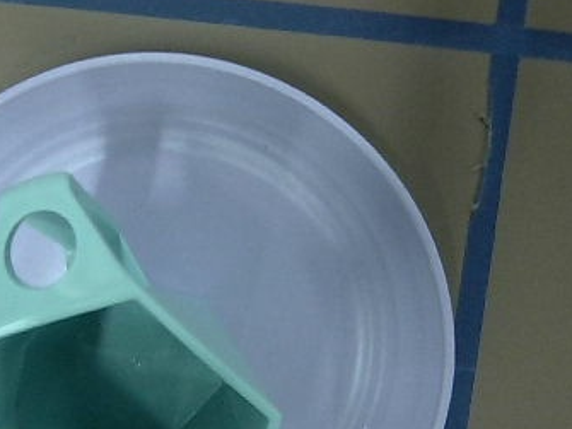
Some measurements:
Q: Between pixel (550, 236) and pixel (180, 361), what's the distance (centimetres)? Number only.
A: 13.9
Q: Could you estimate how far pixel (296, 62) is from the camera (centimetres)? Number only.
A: 28.4
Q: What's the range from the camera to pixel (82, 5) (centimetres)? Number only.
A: 27.6
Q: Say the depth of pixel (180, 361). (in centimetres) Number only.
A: 28.0
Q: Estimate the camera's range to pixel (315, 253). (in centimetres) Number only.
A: 28.2
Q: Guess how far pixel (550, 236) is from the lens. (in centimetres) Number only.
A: 29.5
